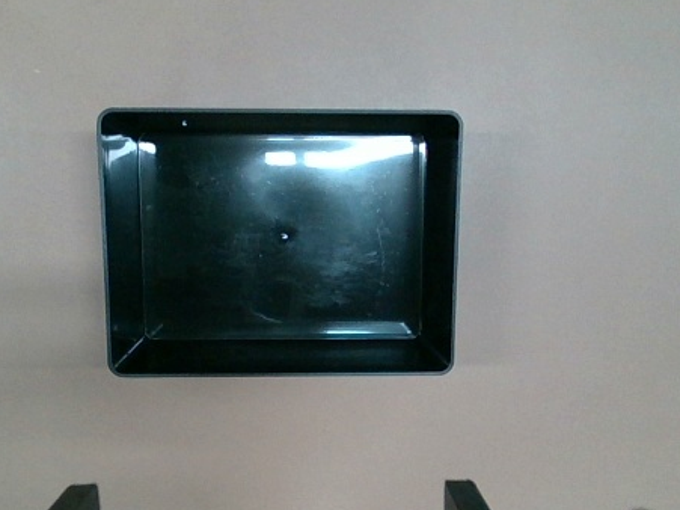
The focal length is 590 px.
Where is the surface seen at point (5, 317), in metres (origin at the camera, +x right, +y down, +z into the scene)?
(-0.364, 0.068, 0.612)

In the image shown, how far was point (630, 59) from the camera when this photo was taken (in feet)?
2.067

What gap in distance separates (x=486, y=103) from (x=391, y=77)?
0.103 m

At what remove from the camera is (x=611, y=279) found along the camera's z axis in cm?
65.3

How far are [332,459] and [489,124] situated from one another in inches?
15.93

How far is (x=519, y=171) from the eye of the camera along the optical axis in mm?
635

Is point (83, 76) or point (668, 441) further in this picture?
point (668, 441)

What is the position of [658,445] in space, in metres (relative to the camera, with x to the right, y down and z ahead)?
(0.366, 0.220, 0.677)

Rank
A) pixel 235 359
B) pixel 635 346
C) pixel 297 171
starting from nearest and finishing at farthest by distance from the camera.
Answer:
1. pixel 235 359
2. pixel 297 171
3. pixel 635 346

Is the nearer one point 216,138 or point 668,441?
point 216,138

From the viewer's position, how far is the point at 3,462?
626mm

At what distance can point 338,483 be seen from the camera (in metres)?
0.655

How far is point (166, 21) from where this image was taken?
595 mm

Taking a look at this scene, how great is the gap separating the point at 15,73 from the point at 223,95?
0.215 m

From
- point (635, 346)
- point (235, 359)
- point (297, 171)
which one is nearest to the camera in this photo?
point (235, 359)

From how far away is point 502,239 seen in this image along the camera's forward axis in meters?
0.641

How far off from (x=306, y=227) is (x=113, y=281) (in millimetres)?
205

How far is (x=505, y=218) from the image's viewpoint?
25.15 inches

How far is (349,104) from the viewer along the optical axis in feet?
2.024

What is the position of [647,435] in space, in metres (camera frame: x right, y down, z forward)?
(0.352, 0.207, 0.674)

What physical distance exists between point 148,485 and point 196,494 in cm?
5.6

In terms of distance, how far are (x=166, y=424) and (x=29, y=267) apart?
227mm

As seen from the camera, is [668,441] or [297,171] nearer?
[297,171]
